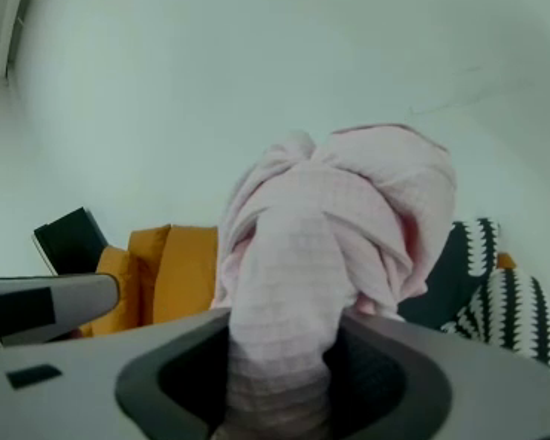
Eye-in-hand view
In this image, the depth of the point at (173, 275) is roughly 800 millimeters.
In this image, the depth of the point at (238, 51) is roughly 501 millimeters.
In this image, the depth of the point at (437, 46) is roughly 325 millimeters.
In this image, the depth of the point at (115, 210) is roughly 1192 millimeters.
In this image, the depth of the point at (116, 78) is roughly 715 millimeters.
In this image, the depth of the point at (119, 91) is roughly 741 millimeters.
